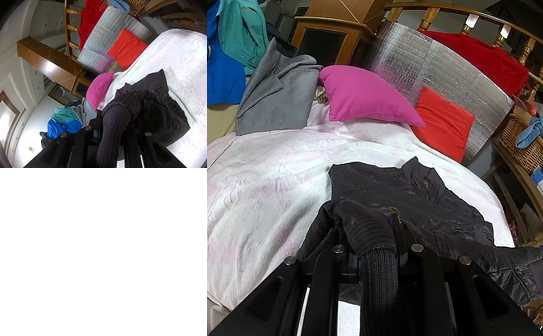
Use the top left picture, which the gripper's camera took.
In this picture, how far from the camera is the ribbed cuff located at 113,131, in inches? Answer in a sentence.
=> From where the picture was taken, the ribbed cuff located at 113,131 is about 2.4 inches away.
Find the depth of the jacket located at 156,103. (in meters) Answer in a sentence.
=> The camera sees the jacket located at 156,103 at a depth of 0.105 meters.
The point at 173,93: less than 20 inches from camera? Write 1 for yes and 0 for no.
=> 1
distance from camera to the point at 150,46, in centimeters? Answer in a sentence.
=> The point at 150,46 is at a depth of 52.2 centimeters.
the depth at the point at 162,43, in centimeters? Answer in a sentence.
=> From the lens, the point at 162,43 is about 38.1 centimeters away.
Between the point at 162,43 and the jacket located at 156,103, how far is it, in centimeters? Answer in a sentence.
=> The distance from the jacket located at 156,103 to the point at 162,43 is 51.3 centimeters.
